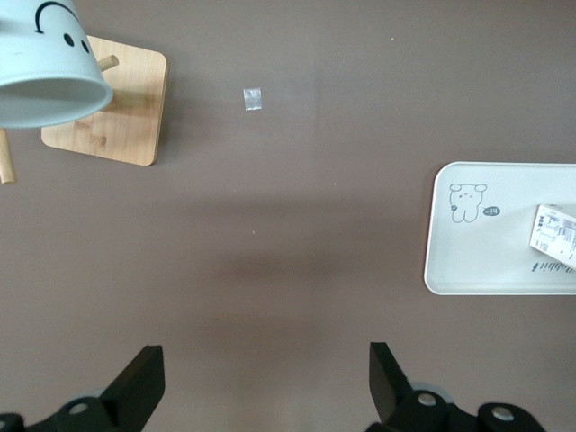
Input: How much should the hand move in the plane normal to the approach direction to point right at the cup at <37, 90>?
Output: The sideways and vertical offset from the gripper's axis to the cup at <37, 90> is 199 mm to the left and 158 mm up.
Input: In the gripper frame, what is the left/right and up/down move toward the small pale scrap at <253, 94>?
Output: To center the small pale scrap at <253, 94> on the tool axis, the gripper moves 44 mm to the left and 211 mm up.
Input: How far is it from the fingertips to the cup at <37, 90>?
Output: The gap is 288 mm.
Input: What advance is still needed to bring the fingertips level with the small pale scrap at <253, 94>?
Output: The small pale scrap at <253, 94> is 356 mm ahead.
